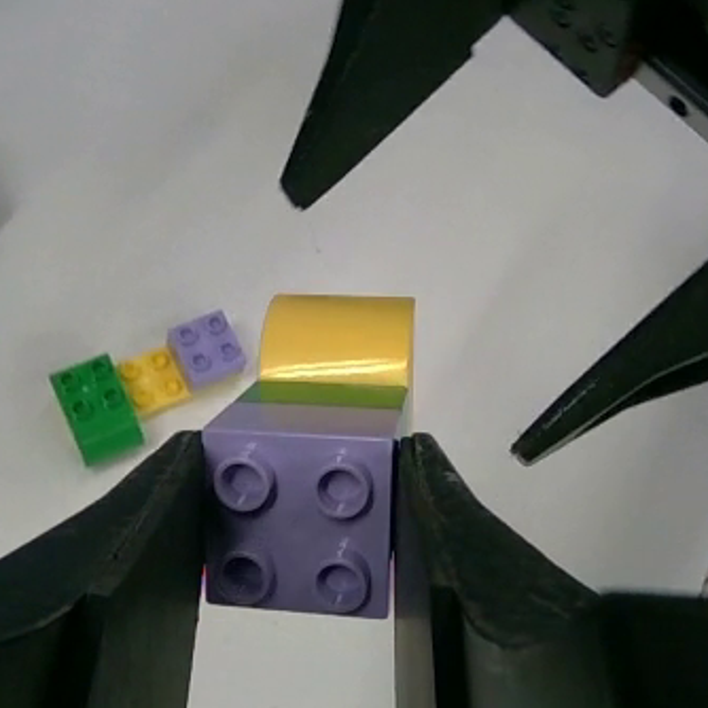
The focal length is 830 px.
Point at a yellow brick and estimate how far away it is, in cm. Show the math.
Pixel: (151, 378)
Endpoints: (142, 355), (165, 408)
Span in pixels = √((165 - 142)² + (408 - 355)²) = 58 px
Real span ≈ 3.1 cm
Depth = focal length · real span / span in pixels = 830 · 3.1 / 58 = 44.4 cm
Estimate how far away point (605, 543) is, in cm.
45.9
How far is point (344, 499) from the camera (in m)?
0.133
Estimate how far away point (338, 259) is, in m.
0.497
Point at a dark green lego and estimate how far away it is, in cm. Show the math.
Pixel: (104, 422)
Endpoints: (79, 365), (117, 455)
Span in pixels = √((117 - 79)² + (455 - 365)²) = 98 px
Real span ≈ 4.9 cm
Depth = focal length · real span / span in pixels = 830 · 4.9 / 98 = 41.5 cm
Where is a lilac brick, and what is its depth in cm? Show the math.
Pixel: (302, 473)
Endpoints: (290, 610), (301, 406)
Span in pixels = √((301 - 290)² + (610 - 406)²) = 204 px
Real span ≈ 3.4 cm
Depth = focal length · real span / span in pixels = 830 · 3.4 / 204 = 13.8 cm
